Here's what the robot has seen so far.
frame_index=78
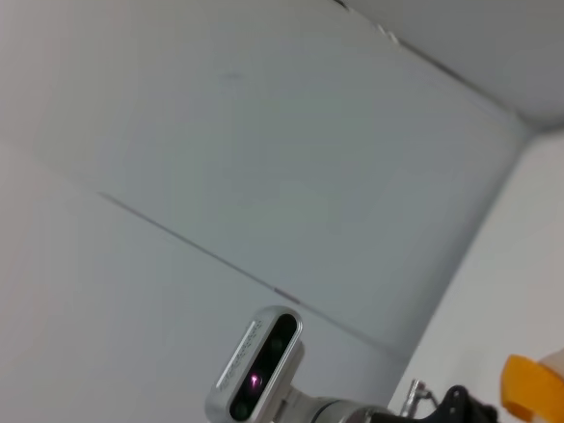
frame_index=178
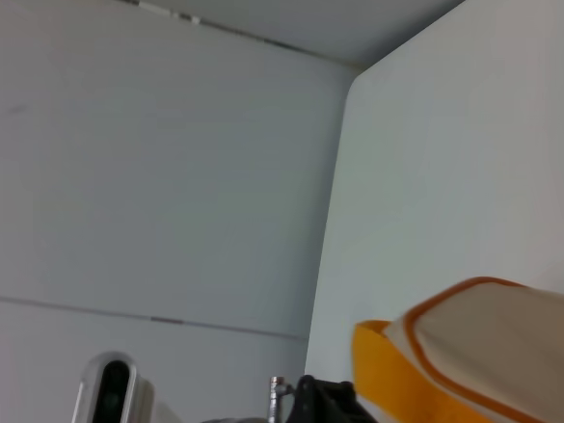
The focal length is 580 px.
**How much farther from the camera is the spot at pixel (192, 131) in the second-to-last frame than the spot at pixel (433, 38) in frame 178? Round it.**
21 centimeters

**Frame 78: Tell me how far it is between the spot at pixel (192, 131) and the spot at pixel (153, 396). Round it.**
approx. 38 centimeters

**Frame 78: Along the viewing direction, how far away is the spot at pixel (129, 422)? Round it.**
approx. 82 centimeters

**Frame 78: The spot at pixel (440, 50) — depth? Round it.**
approx. 79 centimeters

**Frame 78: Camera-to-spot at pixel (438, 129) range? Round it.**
approx. 87 centimeters

